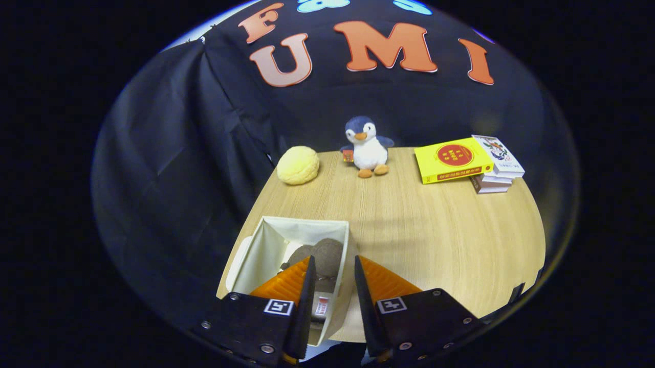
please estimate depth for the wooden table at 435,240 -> 13.9 inches
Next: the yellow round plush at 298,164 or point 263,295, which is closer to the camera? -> point 263,295
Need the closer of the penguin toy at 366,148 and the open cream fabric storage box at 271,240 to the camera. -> the open cream fabric storage box
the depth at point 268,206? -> 22.8 inches
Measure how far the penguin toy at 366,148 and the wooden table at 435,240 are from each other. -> 14.6 inches
